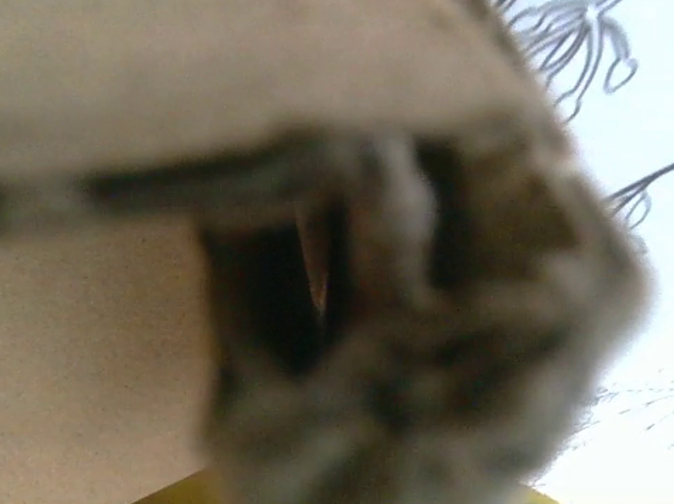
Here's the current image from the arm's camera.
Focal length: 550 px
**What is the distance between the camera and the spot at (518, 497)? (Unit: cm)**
6.7 cm.

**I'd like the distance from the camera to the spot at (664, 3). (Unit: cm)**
5.5 cm.

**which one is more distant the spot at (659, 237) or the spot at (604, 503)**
The spot at (604, 503).

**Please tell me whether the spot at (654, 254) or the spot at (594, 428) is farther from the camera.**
The spot at (594, 428).

